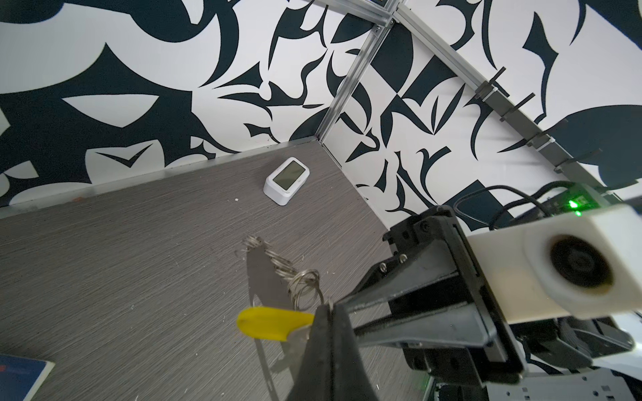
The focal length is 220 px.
The camera's distance to the spot at pixel column 384, row 279 comes out to 4.9 inches.
A straight line from the spot at pixel column 358, row 237 to the spot at pixel column 490, row 304 would be 21.9 inches long.
The segment joining the spot at pixel column 590, row 37 and the spot at pixel column 327, row 72 has a length of 22.4 inches.
The spot at pixel column 302, row 127 is more remote from the camera than the spot at pixel column 222, row 170 by 8.7 inches.
The spot at pixel column 302, row 127 and the spot at pixel column 222, row 170 are 13.0 inches apart.
